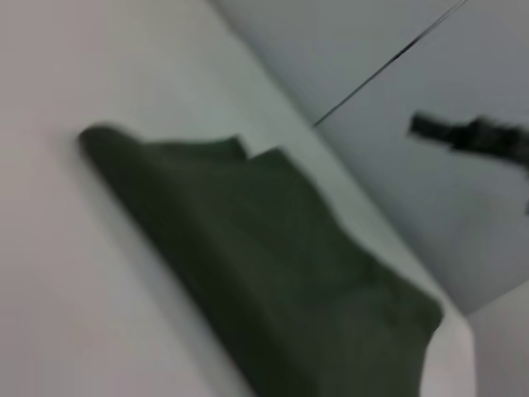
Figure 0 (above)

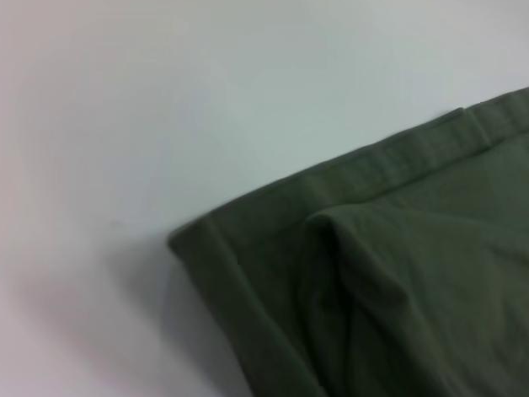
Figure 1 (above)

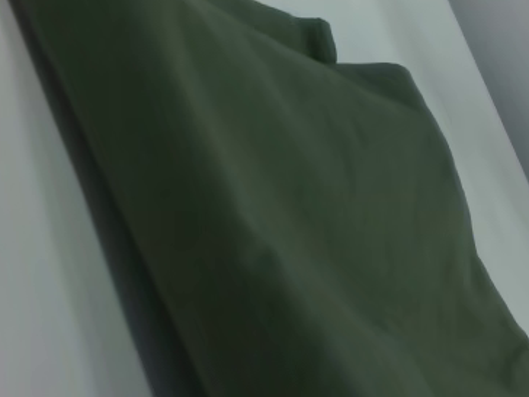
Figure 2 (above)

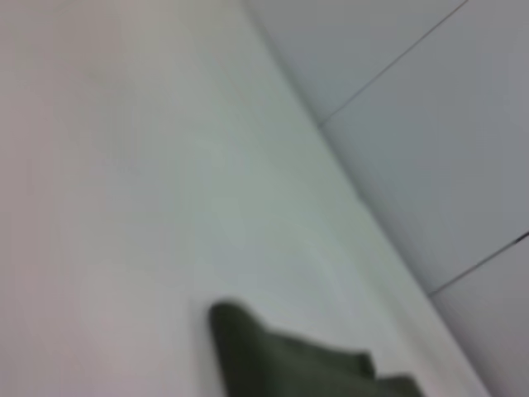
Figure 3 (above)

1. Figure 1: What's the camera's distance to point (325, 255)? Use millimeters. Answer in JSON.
{"value_mm": 224}
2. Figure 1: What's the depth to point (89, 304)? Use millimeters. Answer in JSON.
{"value_mm": 192}
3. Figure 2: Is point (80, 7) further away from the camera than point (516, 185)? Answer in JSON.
{"value": false}
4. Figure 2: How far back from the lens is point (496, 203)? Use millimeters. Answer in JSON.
{"value_mm": 626}
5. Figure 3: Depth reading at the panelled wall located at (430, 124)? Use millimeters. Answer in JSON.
{"value_mm": 927}
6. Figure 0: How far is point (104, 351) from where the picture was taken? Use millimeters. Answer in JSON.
{"value_mm": 217}
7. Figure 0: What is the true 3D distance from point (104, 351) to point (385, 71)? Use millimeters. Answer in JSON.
{"value_mm": 693}
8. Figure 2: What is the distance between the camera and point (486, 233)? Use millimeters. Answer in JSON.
{"value_mm": 569}
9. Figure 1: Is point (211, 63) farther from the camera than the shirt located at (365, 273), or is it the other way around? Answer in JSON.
{"value": "point (211, 63)"}
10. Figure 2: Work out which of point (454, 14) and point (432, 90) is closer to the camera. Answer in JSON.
{"value": "point (432, 90)"}
